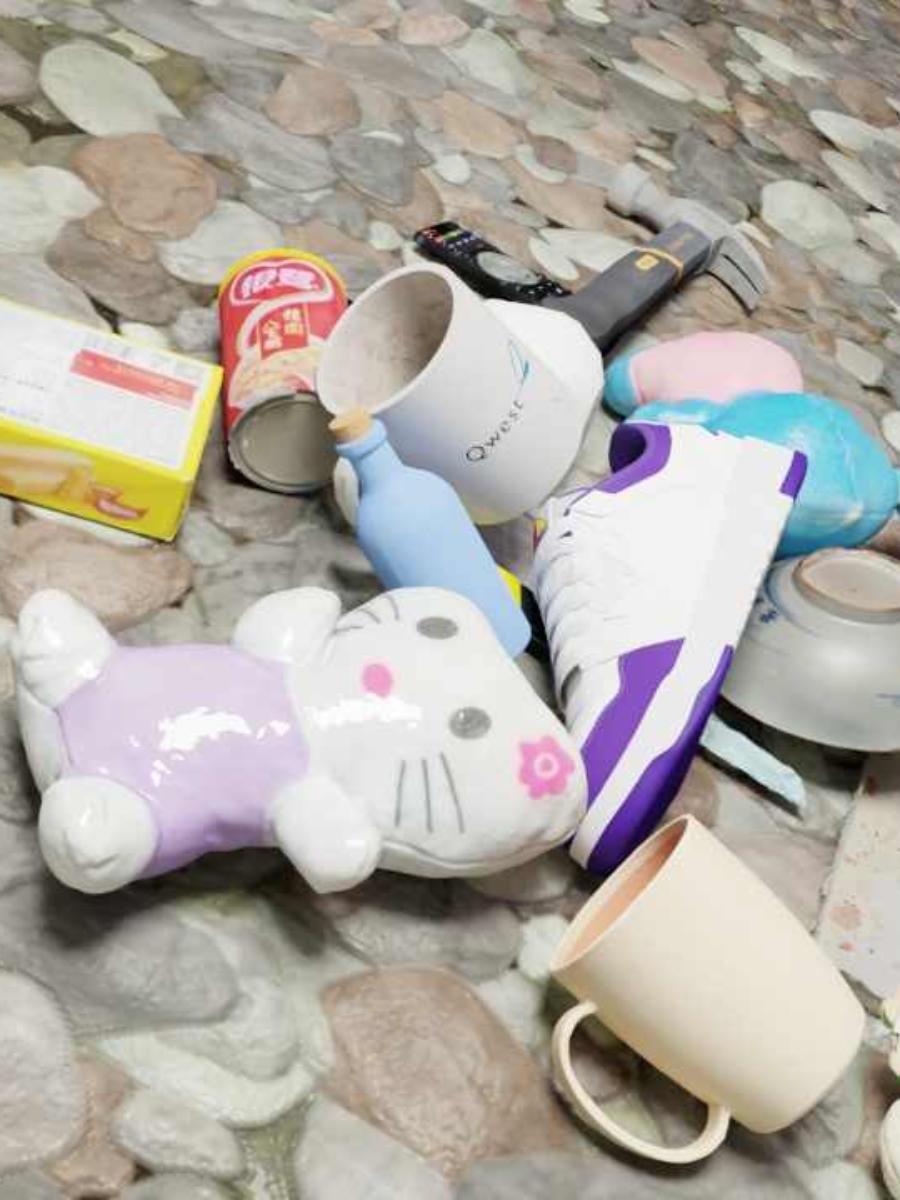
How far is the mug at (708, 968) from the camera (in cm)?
58.1
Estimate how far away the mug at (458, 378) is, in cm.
71.5
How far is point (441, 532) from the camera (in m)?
0.650
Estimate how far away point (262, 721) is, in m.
0.542
